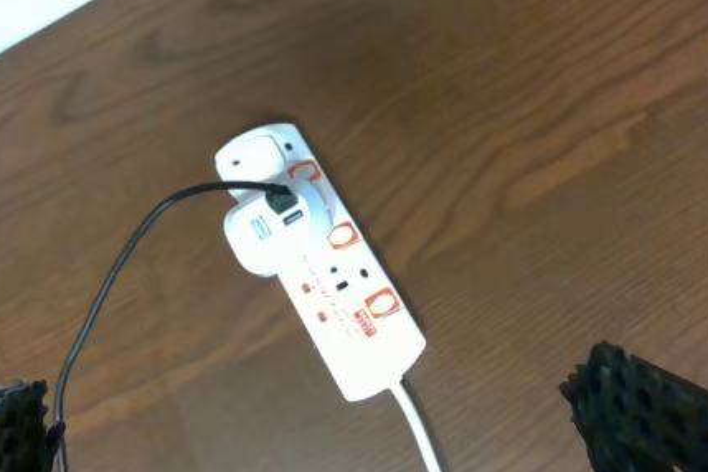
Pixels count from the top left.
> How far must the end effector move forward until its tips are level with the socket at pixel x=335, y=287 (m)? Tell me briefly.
About 0.241 metres along the axis.
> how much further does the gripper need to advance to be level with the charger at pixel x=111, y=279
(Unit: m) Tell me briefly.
Approx. 0.286 metres.
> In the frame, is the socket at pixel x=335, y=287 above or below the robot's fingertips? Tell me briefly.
The socket at pixel x=335, y=287 appears above the robot's fingertips in the frame.
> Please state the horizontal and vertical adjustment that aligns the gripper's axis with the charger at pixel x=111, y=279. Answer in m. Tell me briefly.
It's 0.142 metres to the left and 0.148 metres down.
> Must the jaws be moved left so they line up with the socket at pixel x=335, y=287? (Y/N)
N
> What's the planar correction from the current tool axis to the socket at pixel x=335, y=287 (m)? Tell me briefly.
It's 0.029 metres to the right and 0.126 metres down.
